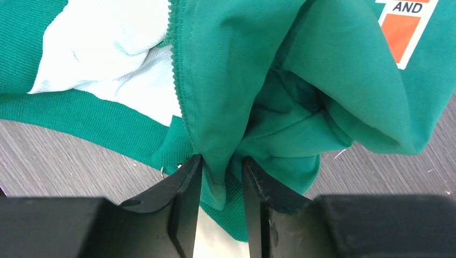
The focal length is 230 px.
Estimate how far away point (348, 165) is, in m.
0.204
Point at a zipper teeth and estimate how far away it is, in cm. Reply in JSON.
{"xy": [176, 20], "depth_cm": 9.0}
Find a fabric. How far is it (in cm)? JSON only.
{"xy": [304, 78], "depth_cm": 11.5}
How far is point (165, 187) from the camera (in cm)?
9.1
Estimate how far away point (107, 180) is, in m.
0.198
